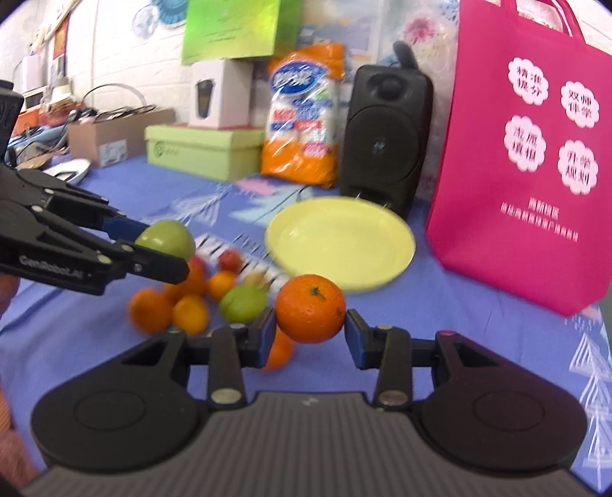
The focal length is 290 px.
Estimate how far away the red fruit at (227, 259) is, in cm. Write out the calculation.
Actual size ≈ 2.8 cm
Edges: (218, 257), (242, 264)
Size in the image = √((242 - 218)² + (264 - 257)²) = 25 px
Distance = focal length × actual size / size in the image = 290 × 2.8 / 25 = 32.5 cm
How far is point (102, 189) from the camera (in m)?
0.47
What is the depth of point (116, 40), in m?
0.69
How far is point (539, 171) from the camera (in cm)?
26.6
